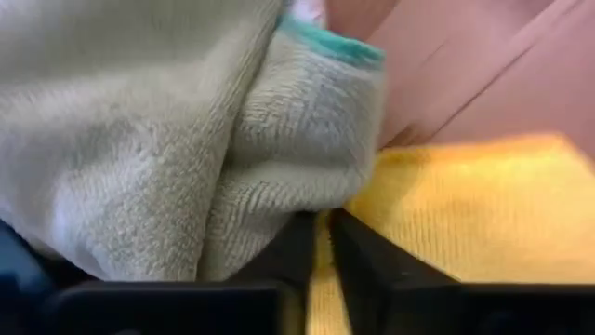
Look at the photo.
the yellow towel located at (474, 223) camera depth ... 98 mm
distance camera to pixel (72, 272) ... 135 mm
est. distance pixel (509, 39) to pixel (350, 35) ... 49 mm
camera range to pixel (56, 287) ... 135 mm
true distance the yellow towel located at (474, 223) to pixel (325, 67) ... 69 mm
